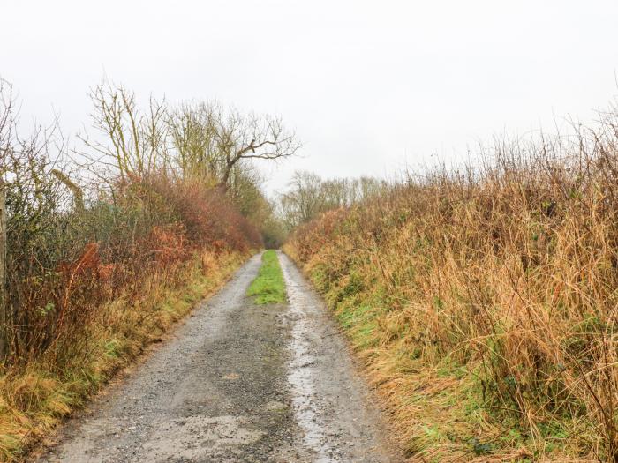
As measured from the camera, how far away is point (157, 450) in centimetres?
420

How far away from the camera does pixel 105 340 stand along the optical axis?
22.0 feet

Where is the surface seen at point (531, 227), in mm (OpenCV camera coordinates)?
(2836, -56, 5875)

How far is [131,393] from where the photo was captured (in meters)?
5.72

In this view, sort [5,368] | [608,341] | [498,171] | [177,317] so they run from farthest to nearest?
[177,317] → [498,171] → [5,368] → [608,341]

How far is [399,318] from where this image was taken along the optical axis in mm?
7141

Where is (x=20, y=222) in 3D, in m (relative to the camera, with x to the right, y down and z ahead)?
(-3.26, -0.10, 5.22)

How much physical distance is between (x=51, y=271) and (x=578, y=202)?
6.05m

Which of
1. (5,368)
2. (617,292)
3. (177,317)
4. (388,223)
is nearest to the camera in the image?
(617,292)

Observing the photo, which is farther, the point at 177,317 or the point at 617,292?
the point at 177,317

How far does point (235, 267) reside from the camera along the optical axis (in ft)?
77.3

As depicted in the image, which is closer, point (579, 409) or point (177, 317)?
point (579, 409)

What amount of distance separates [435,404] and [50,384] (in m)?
4.01

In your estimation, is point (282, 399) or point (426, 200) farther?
point (426, 200)

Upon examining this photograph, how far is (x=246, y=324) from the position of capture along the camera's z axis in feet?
32.1

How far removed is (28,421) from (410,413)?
143 inches

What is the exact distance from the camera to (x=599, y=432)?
9.61 ft

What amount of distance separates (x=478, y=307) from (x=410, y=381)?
1251 millimetres

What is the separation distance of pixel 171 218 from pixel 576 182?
524 inches

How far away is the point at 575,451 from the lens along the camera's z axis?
9.95ft

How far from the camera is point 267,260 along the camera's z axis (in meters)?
28.1

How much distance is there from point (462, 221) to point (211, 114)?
26.6 meters

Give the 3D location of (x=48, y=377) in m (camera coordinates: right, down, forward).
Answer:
(-2.87, 1.61, 5.10)
